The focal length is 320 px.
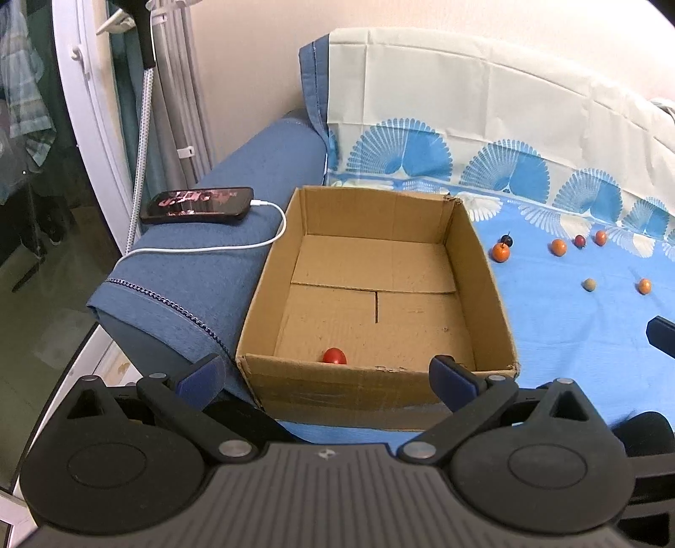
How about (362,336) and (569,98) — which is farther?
(569,98)

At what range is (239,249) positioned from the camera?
0.377 meters

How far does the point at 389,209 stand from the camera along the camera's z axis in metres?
0.533

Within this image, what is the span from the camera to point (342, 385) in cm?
29.4

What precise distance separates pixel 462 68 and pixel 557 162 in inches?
14.26

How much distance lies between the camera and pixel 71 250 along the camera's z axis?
3.360ft

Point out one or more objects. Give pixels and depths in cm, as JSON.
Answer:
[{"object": "cardboard box", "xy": [379, 381], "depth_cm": 28.4}, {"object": "red fruit", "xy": [335, 355], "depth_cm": 37.2}, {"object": "phone screen", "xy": [198, 201], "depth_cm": 40.7}]

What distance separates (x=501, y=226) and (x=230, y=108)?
3.053ft

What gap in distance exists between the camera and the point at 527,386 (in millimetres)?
370

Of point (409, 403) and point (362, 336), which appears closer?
point (409, 403)

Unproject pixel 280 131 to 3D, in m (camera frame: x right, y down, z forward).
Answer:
(-0.117, -0.357, 0.683)

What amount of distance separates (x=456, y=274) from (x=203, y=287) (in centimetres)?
38.8

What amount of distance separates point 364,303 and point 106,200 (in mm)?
978

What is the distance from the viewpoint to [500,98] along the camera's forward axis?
0.601m

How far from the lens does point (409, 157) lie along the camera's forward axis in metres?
0.737

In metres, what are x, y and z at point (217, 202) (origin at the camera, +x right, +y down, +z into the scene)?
(-0.156, -0.110, 0.407)

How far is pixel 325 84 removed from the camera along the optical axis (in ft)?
2.235

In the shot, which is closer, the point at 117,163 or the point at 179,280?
the point at 179,280
